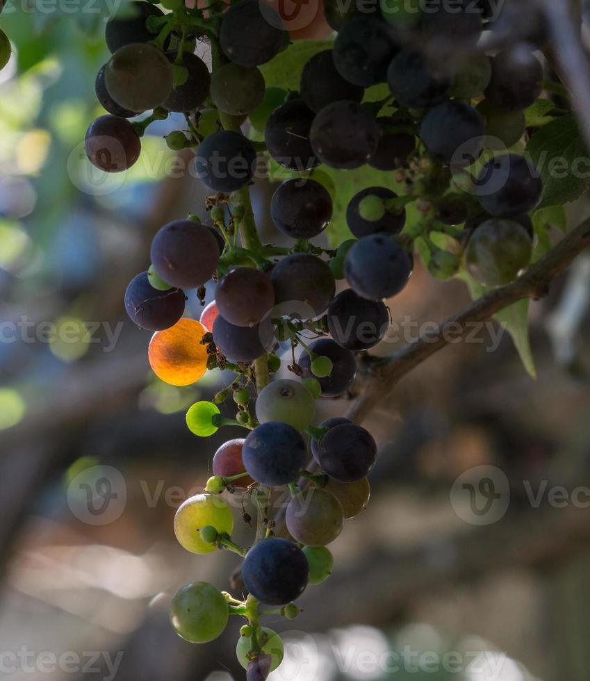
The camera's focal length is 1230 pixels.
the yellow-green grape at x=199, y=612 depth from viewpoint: 255 mm
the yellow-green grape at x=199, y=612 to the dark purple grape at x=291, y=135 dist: 101 mm
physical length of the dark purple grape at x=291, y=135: 15 mm
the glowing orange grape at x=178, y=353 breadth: 13 mm
